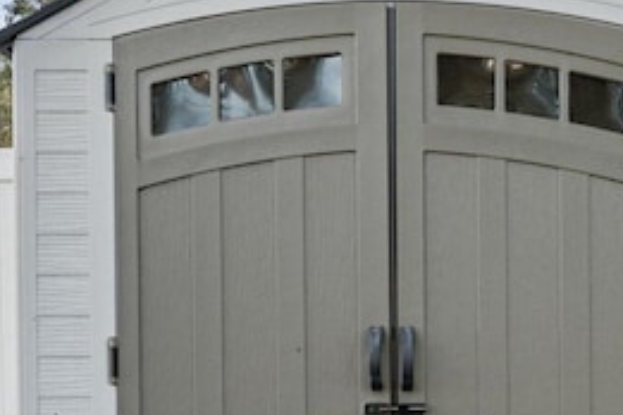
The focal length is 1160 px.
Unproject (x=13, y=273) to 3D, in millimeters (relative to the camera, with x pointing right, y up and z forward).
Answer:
(-1364, -304, 5399)

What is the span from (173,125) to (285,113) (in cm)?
40

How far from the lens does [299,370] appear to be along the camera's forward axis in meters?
3.94

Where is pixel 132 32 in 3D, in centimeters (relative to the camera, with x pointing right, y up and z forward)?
(-61, 60, 404)

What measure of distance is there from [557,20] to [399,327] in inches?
46.4

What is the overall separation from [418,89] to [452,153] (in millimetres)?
246

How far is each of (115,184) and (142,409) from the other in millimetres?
775

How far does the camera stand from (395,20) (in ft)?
12.9

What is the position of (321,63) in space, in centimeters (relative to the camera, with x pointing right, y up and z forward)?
(3, 49, 399)

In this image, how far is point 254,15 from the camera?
3989 mm

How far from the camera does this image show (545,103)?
395 cm

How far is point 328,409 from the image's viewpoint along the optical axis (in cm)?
393

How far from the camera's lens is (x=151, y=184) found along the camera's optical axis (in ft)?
13.2

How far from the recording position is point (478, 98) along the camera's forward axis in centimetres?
396

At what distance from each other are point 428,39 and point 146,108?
100cm

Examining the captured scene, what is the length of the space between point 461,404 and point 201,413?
891mm

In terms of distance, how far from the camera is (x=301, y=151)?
3.96 metres

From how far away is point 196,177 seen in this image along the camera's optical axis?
4009 millimetres
